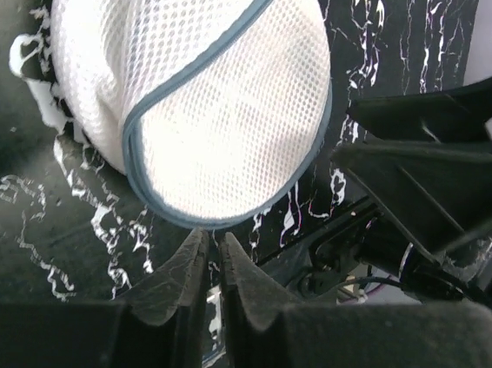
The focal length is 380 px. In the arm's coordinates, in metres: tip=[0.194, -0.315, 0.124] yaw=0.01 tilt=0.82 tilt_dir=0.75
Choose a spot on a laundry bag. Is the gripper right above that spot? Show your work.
Laundry bag: at (193, 58)
Spot straight below the gripper: (142, 195)
Offset right in the image ≈ 0.019 m
Offset up in the image ≈ 0.067 m
Image right, in the arm's axes = (cos(yaw), sin(yaw)) = (cos(0.01), sin(0.01)) = (1.000, 0.010)
Image up, in the arm's axes = (-sin(yaw), cos(yaw)) = (-0.010, 1.000)
Move = offset right × image right + offset up × image up = 0.019 × (1.000, 0.010) + 0.067 × (-0.010, 1.000) = (0.018, 0.067) m
New position = tip + move = (0.194, -0.315) + (0.018, 0.067) = (0.212, -0.248) m
Distance to move = √(0.018² + 0.067²) = 0.069 m
Lined up (within 0.02 m)? 0.069 ≥ 0.02, so no
